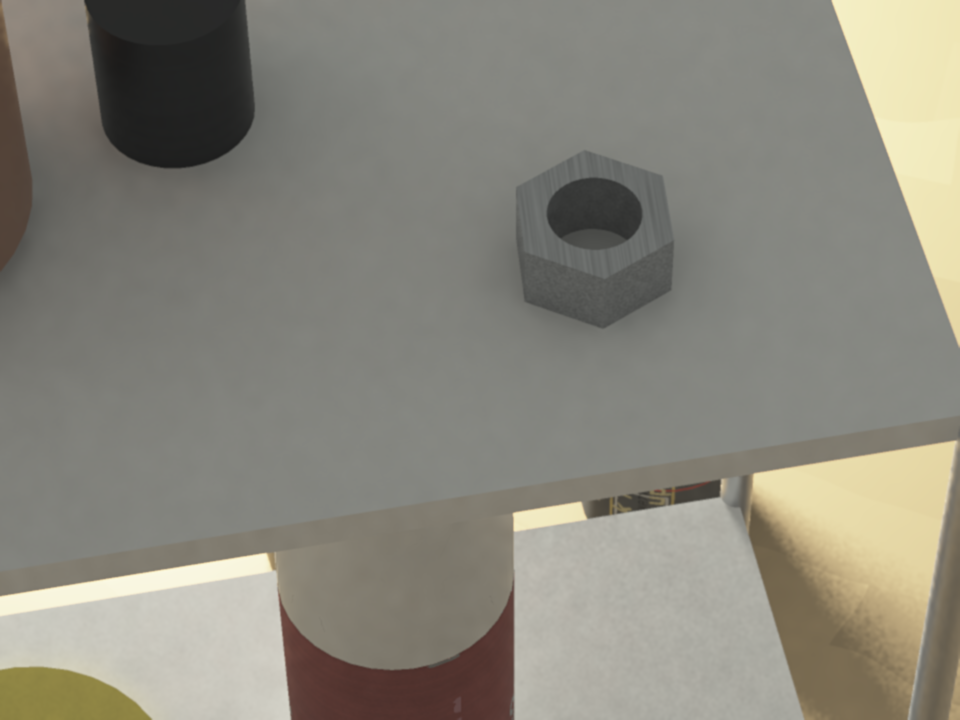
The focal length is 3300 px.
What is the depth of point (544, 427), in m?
0.694
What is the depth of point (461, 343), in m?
0.709
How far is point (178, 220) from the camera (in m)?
0.731
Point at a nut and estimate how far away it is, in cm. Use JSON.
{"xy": [599, 206], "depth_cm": 72.2}
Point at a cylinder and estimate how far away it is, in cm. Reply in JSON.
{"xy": [172, 78], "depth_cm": 71.8}
